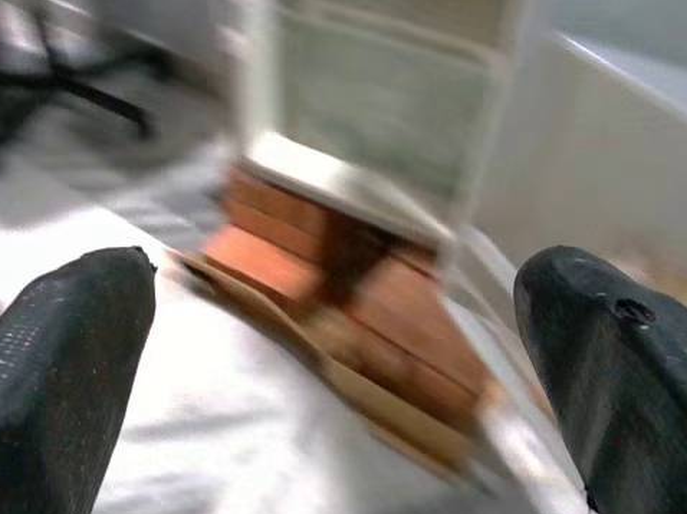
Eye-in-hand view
**Question:** the depth at point (282, 22)? Give it in millimetres.
**Answer:** ~871 mm

**Question:** Range to point (180, 441)? Give it in millimetres.
**Answer:** ~852 mm

**Question:** Which is nearer in depth, point (391, 318) or point (84, 474)?
**Answer:** point (84, 474)

**Question:** For this image, determine the depth of point (483, 131). Give it in millimetres.
**Answer:** ~562 mm

**Question:** Report the depth value at point (610, 355). Give it in millimetres.
**Answer:** ~76 mm

**Question:** How far is point (579, 25) from where the picture was taken? Give it in millimetres.
**Answer:** ~447 mm

